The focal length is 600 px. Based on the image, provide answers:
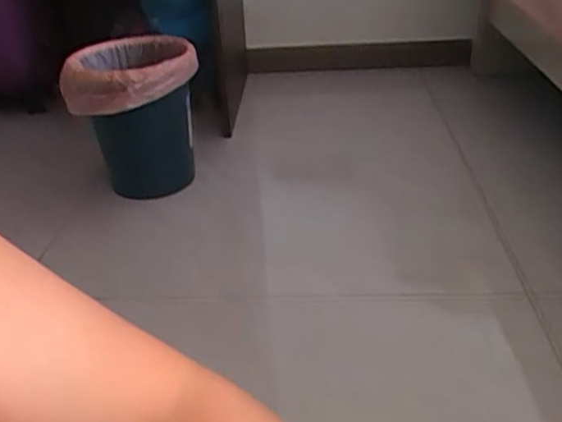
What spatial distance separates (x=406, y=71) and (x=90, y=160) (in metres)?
0.96

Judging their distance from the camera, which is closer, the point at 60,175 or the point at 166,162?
the point at 166,162

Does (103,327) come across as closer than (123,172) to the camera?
Yes

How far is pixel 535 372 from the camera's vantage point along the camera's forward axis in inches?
32.95

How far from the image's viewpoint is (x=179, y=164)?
1.20 metres

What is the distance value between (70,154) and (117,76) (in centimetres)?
77.8

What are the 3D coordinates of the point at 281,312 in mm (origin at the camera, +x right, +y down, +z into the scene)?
(0, 166, 976)

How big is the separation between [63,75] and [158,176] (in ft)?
0.92

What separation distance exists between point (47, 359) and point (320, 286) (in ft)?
2.21

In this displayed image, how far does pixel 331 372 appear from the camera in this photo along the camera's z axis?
3.247 feet

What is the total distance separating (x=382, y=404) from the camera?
0.97 m

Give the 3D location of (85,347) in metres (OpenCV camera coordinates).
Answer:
(-0.104, 0.072, 0.316)

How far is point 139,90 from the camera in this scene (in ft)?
3.62

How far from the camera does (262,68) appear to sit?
1854 mm

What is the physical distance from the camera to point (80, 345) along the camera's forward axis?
0.31 meters

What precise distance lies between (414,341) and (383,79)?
0.99 m

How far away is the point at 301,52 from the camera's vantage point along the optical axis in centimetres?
172.3

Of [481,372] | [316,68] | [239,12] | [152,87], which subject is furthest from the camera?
[239,12]

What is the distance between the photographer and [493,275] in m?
1.21

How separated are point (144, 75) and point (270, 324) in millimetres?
495

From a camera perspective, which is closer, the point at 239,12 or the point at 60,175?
the point at 60,175

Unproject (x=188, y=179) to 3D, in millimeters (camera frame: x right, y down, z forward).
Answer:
(-188, -64, 1209)

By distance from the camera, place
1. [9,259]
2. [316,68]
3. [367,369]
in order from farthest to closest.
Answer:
[316,68], [367,369], [9,259]
